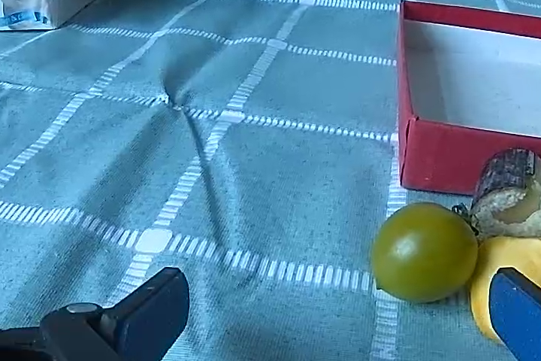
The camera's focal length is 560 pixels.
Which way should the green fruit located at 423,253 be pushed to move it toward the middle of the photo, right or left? Left.
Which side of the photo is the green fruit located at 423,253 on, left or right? Right.
